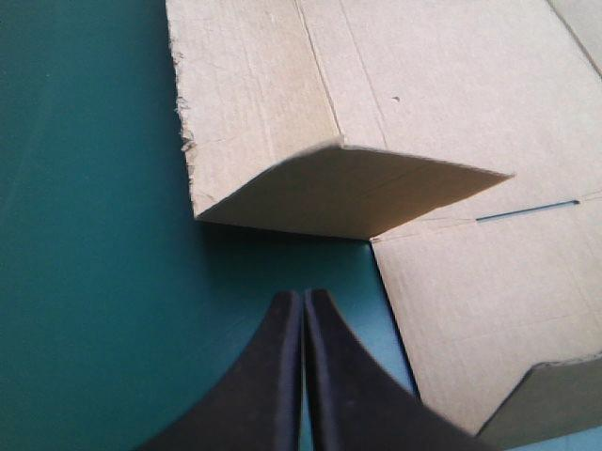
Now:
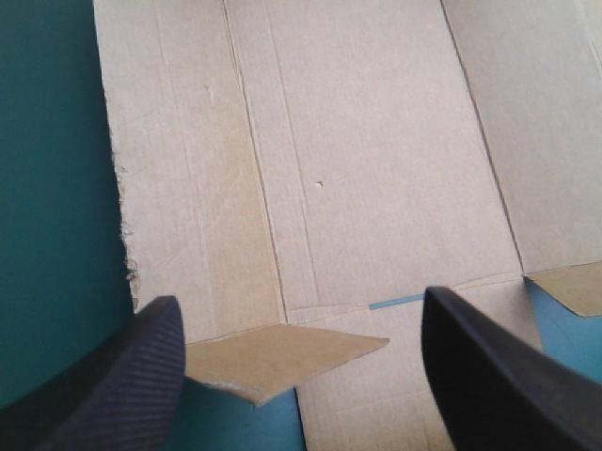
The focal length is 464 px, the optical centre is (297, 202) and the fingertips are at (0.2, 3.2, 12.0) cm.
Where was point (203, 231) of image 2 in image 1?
[267, 123]
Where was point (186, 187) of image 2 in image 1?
[247, 82]
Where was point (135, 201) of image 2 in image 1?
[193, 82]
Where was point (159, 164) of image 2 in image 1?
[219, 58]
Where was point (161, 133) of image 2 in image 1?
[221, 35]
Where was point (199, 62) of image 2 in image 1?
out of view
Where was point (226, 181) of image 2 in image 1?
[290, 88]
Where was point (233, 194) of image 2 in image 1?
[299, 100]
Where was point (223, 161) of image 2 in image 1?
[286, 70]
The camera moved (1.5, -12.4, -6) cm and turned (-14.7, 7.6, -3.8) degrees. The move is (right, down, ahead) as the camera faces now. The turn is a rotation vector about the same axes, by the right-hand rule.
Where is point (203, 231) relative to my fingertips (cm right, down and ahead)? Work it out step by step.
Same point in image 1: (267, 123)
Lens distortion: small
With the camera's turn undone = (267, 123) rotated by (14.7, -7.6, 3.8) degrees = (209, -15)
Parallax in y = -15 - 231 = -246 px
Pixels from centre = -15 - 202 = -217 px
Depth = (focal length · move down - pixels from centre · move ahead) / parallax = (464 · (-12.4) - (-217) · (-6)) / (-246) = (-5753.6 - 1302) / (-246) = -7055.6 / (-246) = 28.7 cm
Right of the camera = (x - centre x) · depth / focal length = (203 - 297) · 28.7 / 464 = -5.8 cm
Down from the camera = (y - centre y) · depth / focal length = (231 - 202) · 28.7 / 464 = 1.8 cm
Offset = (right, down, depth) - fingertips = (-5.8, 1.8, 28.7) - (0.2, 3.2, 12.0) = (-6.0, -1.4, 16.7) cm
Would the fingertips close on that exact spot? no
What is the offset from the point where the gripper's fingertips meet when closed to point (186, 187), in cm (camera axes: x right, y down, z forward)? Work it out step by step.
Same point in image 1: (247, 82)
Lens distortion: small
With the camera's turn undone = (247, 82) rotated by (14.7, -7.6, 3.8) degrees = (187, -68)
Parallax in y = -68 - 187 = -255 px
Pixels from centre = -68 - 202 = -270 px
Depth = (focal length · move down - pixels from centre · move ahead) / parallax = (464 · (-12.4) - (-270) · (-6)) / (-255) = (-5753.6 - 1620) / (-255) = -7373.6 / (-255) = 28.9 cm
Right of the camera = (x - centre x) · depth / focal length = (186 - 297) · 28.9 / 464 = -6.9 cm
Down from the camera = (y - centre y) · depth / focal length = (187 - 202) · 28.9 / 464 = -0.9 cm
Offset = (right, down, depth) - fingertips = (-6.9, -0.9, 28.9) - (0.2, 3.2, 12.0) = (-7.1, -4.1, 16.9) cm
Would the fingertips close on that exact spot? no
